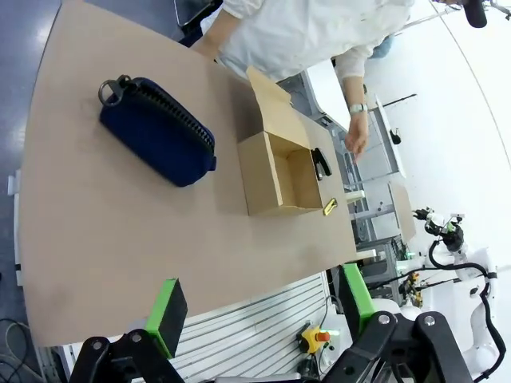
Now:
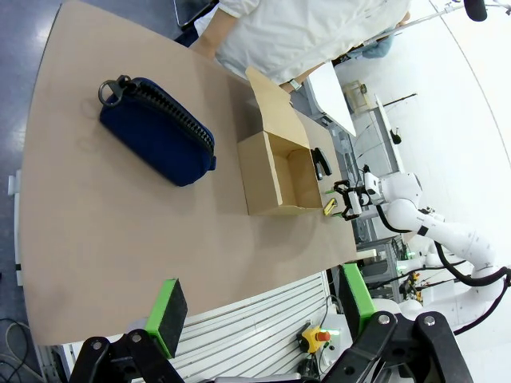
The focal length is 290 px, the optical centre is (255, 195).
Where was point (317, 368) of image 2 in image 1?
[317, 368]
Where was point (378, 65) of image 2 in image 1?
[378, 65]
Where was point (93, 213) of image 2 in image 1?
[94, 213]
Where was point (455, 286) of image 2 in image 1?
[454, 286]
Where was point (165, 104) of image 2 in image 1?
[166, 105]
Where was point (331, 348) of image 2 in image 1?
[331, 348]
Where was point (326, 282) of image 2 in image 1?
[325, 283]
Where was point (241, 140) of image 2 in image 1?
[241, 141]
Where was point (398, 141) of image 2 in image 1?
[398, 141]
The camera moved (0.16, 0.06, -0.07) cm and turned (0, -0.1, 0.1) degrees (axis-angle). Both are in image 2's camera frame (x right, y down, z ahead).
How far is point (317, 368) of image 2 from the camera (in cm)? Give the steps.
Same point in image 1: (317, 368)
Lens distortion: too large to triangulate
Depth ≈ 92.1 cm
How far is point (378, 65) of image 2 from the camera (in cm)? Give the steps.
Same point in image 1: (378, 65)
Lens distortion: too large to triangulate
Depth ≈ 405.1 cm
